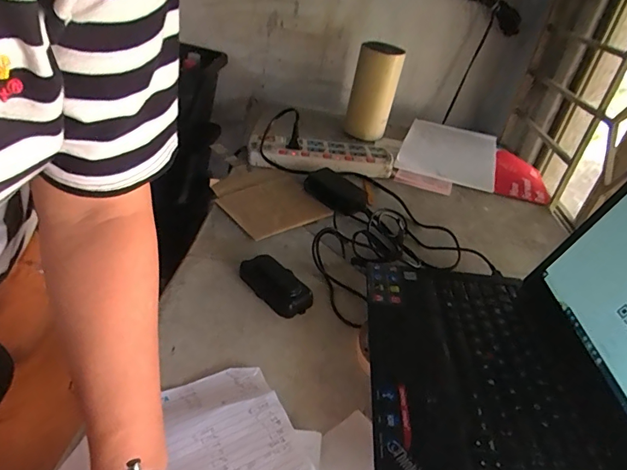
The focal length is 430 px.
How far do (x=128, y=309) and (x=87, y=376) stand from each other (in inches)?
2.07

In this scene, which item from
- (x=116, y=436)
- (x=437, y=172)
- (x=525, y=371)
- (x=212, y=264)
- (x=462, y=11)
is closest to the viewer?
(x=116, y=436)

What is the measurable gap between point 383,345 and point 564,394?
17.2cm

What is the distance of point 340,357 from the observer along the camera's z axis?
468 millimetres

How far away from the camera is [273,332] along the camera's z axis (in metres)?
0.49

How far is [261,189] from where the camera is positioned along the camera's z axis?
0.73 m

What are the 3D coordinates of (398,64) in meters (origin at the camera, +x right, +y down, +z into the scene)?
(0.164, -0.331, 0.828)

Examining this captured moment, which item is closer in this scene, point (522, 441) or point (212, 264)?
point (522, 441)

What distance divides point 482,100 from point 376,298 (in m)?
0.80

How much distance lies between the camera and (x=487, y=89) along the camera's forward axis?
1.07m

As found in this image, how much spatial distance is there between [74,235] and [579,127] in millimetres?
985

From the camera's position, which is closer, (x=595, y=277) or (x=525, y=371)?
(x=525, y=371)

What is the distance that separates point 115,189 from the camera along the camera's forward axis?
30.3 cm

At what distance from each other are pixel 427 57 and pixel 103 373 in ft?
3.27

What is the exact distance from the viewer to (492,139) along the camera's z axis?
3.138 feet

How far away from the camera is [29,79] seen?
0.20 metres

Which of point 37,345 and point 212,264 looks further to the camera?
point 212,264

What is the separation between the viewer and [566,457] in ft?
1.16

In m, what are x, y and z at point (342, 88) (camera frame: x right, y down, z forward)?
(0.075, -0.379, 1.102)

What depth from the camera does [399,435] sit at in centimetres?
36.2

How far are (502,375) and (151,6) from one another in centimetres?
42.7

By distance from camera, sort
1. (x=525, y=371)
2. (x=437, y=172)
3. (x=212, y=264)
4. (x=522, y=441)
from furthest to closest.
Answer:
(x=437, y=172) > (x=212, y=264) > (x=525, y=371) > (x=522, y=441)

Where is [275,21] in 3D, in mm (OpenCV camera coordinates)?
(-93, -524, 1045)
